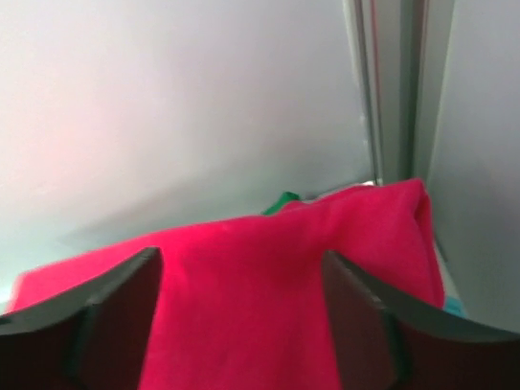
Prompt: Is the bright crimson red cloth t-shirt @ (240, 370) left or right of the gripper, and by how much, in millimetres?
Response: right by 1

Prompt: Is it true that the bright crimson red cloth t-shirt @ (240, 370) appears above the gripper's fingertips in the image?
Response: no

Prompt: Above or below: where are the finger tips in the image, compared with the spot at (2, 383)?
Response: above

